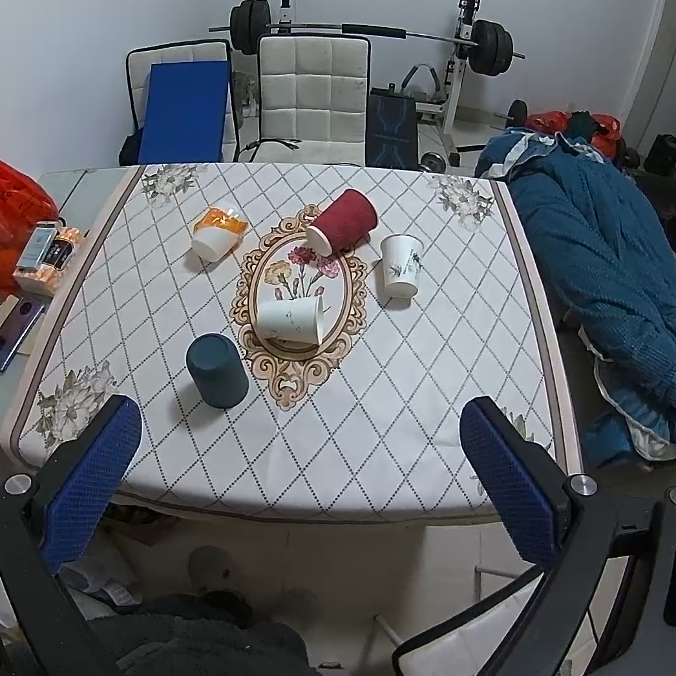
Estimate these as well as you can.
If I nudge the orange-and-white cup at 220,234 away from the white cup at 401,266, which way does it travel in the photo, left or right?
Left
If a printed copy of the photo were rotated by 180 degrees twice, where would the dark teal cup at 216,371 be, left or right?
Left
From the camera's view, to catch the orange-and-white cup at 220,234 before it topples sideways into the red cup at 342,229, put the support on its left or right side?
Right
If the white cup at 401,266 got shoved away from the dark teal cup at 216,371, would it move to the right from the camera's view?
Yes
